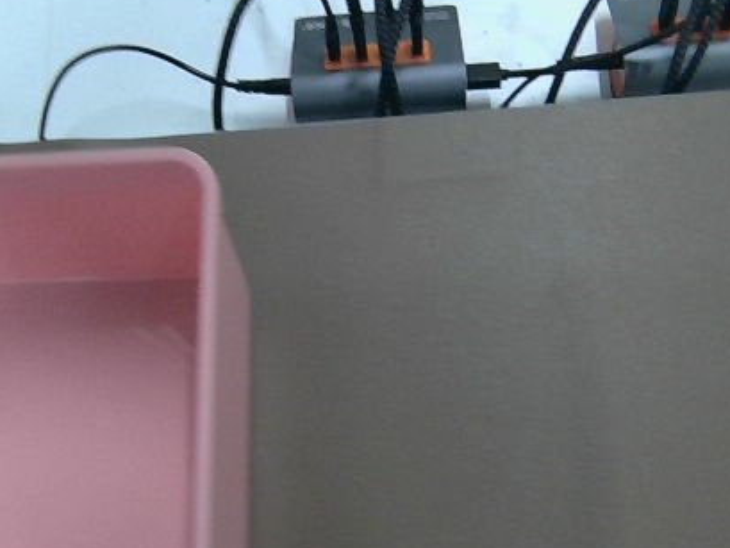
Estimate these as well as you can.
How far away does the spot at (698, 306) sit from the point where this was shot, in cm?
32.8 cm
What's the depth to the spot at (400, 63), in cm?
44.9 cm
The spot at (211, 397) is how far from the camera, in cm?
22.3 cm
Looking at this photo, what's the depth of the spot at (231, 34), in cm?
37.2 cm
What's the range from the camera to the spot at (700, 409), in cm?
31.6 cm
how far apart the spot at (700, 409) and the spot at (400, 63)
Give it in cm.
23.6 cm
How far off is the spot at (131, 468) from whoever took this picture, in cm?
31.7 cm
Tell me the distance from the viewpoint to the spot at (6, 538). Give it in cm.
31.2 cm
